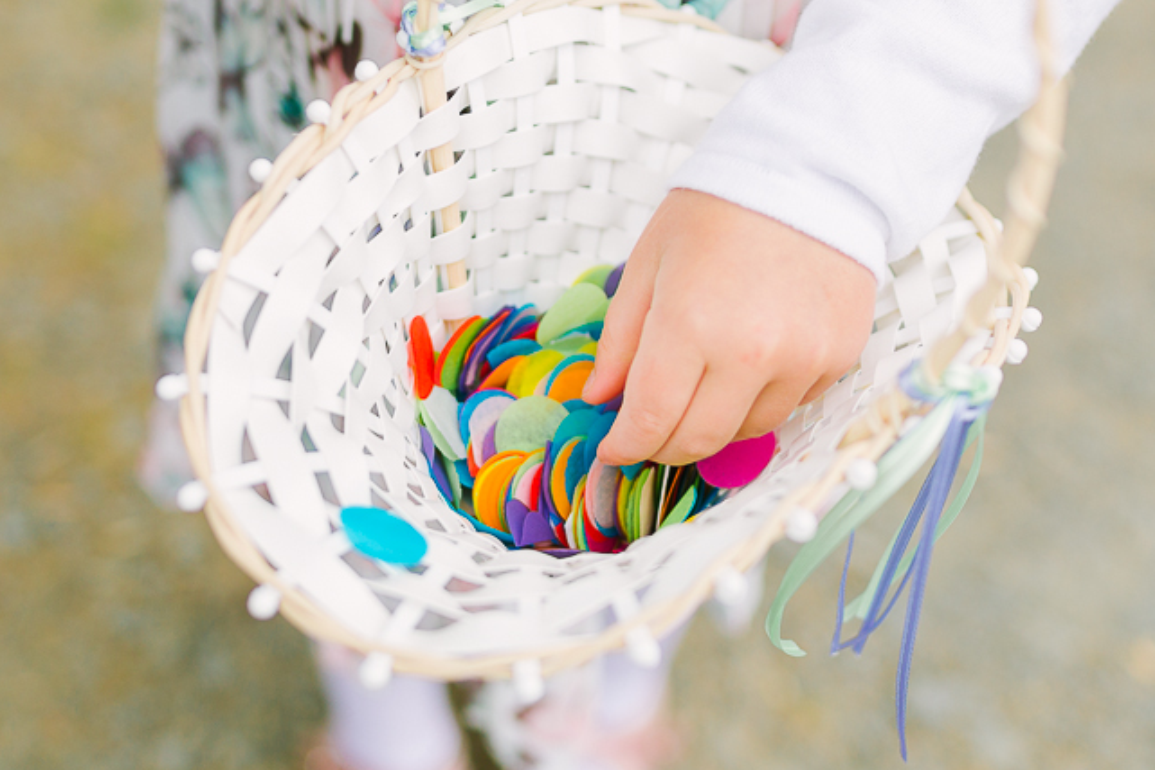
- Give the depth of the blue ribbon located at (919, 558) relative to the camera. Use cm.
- 47.4 cm
